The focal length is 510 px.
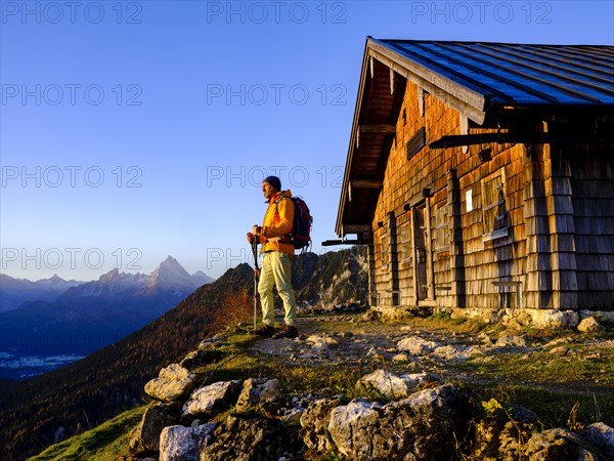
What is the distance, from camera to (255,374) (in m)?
4.79

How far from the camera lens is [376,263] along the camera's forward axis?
59.0 feet

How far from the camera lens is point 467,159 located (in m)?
10.1

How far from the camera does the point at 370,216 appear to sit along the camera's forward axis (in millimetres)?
18688

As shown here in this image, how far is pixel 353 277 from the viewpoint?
3650 centimetres

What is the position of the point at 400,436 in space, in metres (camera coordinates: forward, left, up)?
(2.85, -0.52, -1.15)

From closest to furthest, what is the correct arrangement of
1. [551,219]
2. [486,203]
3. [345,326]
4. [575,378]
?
[575,378] < [551,219] < [486,203] < [345,326]

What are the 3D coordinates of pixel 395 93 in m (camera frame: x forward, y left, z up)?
(14.29, -2.47, 3.82)

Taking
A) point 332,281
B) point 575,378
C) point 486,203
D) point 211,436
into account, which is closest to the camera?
point 211,436

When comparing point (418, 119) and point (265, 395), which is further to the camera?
point (418, 119)

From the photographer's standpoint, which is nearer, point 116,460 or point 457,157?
point 116,460

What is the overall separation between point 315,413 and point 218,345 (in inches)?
163

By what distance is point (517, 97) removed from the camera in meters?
6.68

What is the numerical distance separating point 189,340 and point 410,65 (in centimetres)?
2682

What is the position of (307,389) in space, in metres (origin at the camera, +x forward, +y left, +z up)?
(3.99, 0.00, -1.24)

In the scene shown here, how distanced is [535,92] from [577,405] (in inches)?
208

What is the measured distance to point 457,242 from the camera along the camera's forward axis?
1052 centimetres

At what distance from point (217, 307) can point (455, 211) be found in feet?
90.5

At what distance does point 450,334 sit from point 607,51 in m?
8.08

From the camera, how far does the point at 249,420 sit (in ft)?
11.1

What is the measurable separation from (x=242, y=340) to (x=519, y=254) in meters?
4.59

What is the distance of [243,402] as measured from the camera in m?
3.75

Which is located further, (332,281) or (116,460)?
(332,281)
